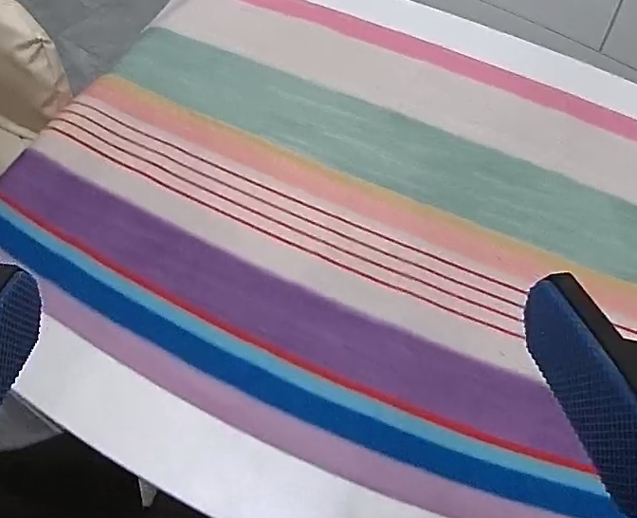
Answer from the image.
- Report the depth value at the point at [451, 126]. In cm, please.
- 50.3 cm
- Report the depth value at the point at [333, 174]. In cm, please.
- 46.5 cm
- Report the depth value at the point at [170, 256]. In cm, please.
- 41.4 cm
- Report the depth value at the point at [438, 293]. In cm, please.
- 41.7 cm
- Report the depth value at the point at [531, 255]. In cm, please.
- 44.0 cm
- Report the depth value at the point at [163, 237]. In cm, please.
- 42.2 cm
